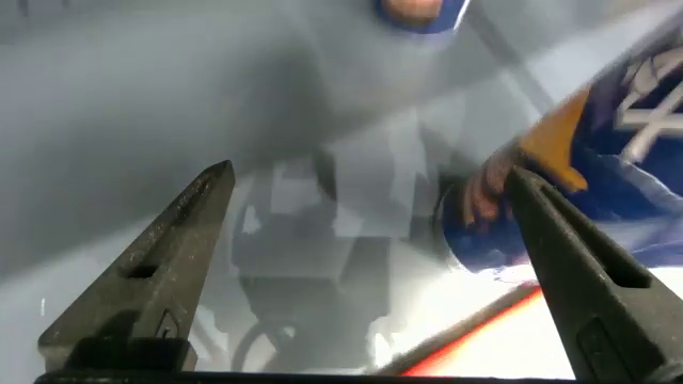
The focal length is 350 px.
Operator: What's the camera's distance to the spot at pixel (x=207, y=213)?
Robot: Close to 10.3 cm.
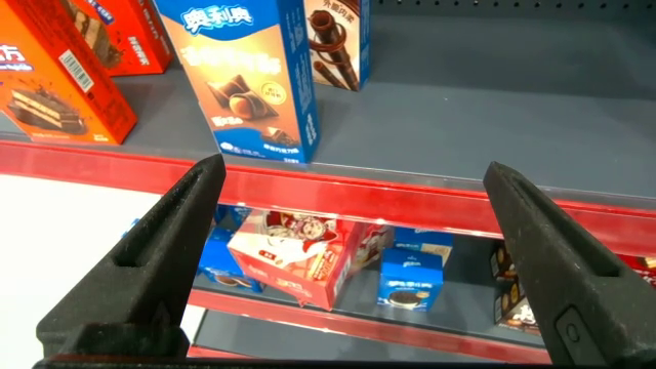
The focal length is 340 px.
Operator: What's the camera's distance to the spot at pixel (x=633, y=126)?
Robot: Close to 30.0 cm.
